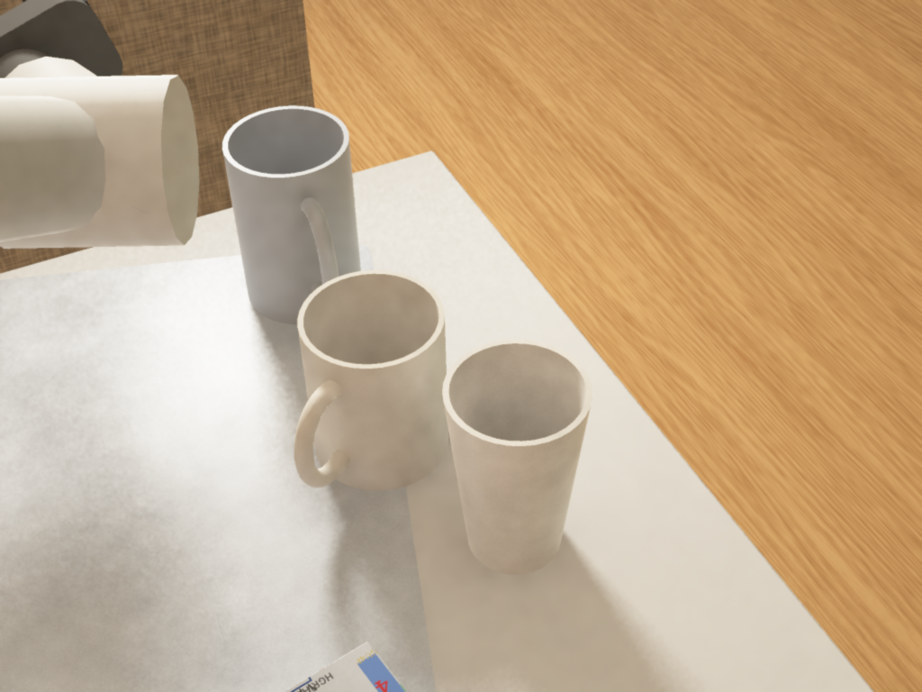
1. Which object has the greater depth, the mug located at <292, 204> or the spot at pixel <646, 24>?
spot at pixel <646, 24>
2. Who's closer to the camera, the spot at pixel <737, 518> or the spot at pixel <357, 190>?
spot at pixel <357, 190>
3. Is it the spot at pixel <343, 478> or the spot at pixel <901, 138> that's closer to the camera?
spot at pixel <343, 478>
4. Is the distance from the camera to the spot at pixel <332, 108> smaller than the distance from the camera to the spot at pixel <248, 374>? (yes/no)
no
